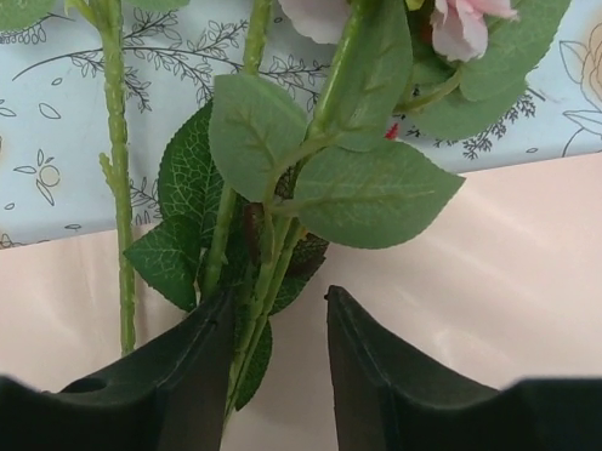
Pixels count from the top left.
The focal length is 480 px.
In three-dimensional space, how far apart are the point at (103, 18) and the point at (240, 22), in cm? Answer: Best guess: 4.8 centimeters.
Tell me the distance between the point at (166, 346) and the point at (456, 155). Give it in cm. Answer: Approximately 12.1 centimeters.
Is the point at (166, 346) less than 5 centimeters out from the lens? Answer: no
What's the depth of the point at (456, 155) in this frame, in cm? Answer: It's 17.0 centimeters away.
